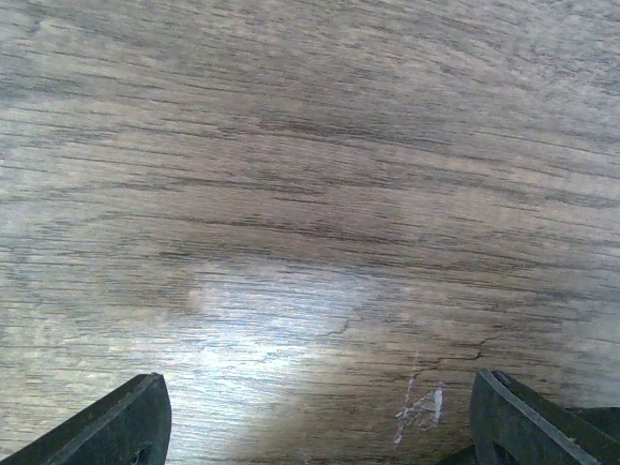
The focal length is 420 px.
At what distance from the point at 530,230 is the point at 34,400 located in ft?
0.505

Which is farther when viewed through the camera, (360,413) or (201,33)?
(360,413)

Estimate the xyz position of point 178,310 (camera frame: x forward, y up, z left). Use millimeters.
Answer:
(119, -22, 37)

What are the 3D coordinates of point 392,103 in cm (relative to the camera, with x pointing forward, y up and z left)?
(11.3, 3.4, -2.2)

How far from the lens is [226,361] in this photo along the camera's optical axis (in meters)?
0.123

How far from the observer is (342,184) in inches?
4.56

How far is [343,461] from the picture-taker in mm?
134

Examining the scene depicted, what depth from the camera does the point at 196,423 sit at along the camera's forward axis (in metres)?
0.127

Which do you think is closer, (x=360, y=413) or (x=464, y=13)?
(x=464, y=13)

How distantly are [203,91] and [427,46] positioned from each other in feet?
0.195

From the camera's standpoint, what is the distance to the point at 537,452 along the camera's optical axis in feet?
0.215

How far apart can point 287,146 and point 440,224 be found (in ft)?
0.161

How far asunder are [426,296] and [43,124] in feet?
0.371

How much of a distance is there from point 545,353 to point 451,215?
5.8 cm

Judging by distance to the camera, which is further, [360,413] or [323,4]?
[360,413]

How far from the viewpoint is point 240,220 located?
115 millimetres

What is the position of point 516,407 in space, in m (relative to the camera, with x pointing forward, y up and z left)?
(0.072, -0.031, -0.036)

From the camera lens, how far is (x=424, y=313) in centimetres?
12.6

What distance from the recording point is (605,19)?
0.113 m

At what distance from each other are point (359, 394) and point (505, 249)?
0.208 ft

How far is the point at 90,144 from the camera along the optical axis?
0.108 metres
